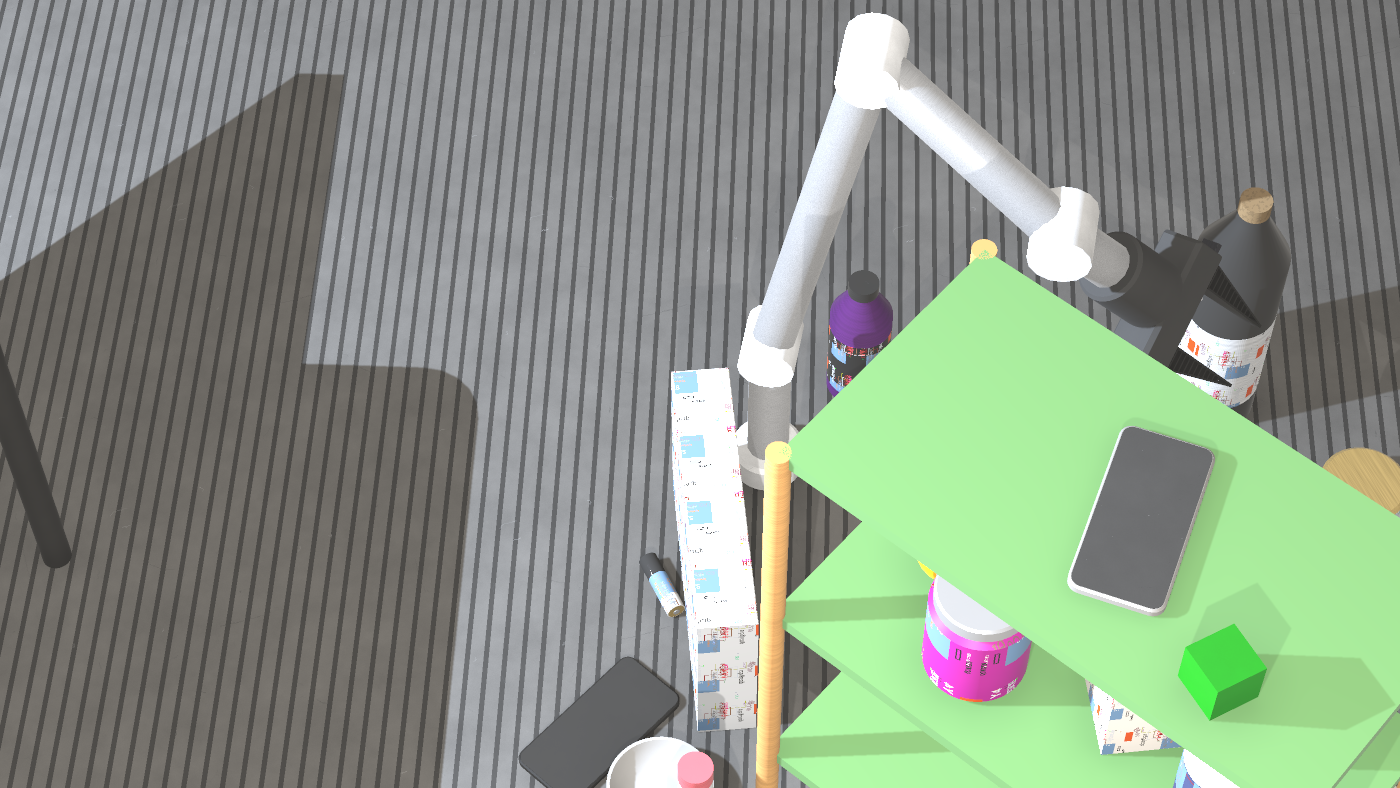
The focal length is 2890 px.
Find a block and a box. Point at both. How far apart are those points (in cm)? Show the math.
Block: at (1222, 672), depth ≈ 188.3 cm
Box: at (714, 550), depth ≈ 255.2 cm
Offset across the image ≈ 33.1 cm
Depth offset = 255.2 - 188.3 = 66.9 cm
Distance = √(offset across the image² + depth offset²) = √(33.1² + 66.9²) = 74.6 cm
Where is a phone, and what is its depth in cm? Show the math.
Pixel: (1141, 521)
Edges: (1094, 504), (1189, 536)
Apparent size = √((1189 - 1094)² + (536 - 504)²) = 100 px
Actual size ≈ 6.9 cm
Distance = focal length × actual size / apparent size = 2890 × 6.9 / 100 = 199.4 cm
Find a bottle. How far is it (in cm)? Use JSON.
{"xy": [1259, 286], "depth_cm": 266.1}
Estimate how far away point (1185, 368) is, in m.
2.481
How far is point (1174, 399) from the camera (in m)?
2.054
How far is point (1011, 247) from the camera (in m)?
2.986
